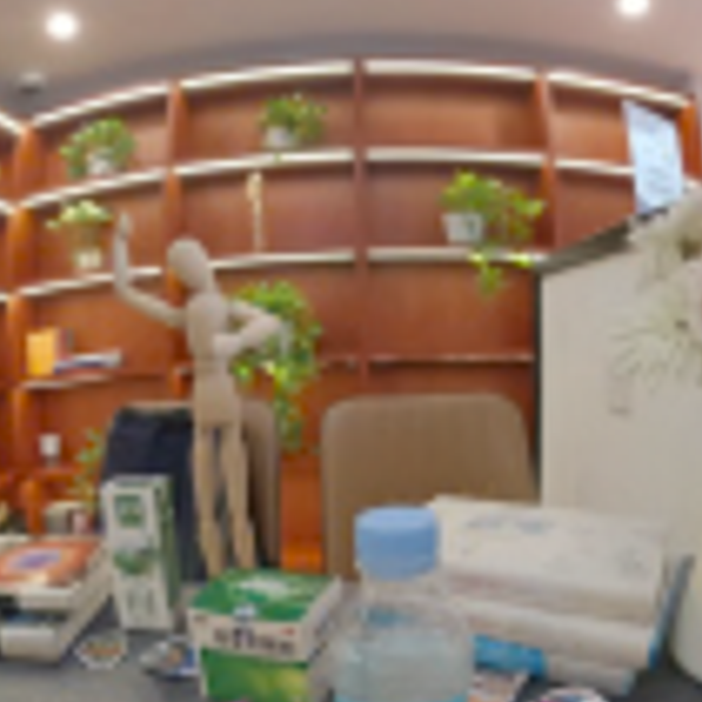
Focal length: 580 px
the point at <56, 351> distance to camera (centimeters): 269
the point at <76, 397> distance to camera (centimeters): 287
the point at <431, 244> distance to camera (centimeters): 274
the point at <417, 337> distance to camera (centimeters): 274
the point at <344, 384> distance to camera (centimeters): 272
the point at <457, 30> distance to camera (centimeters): 256
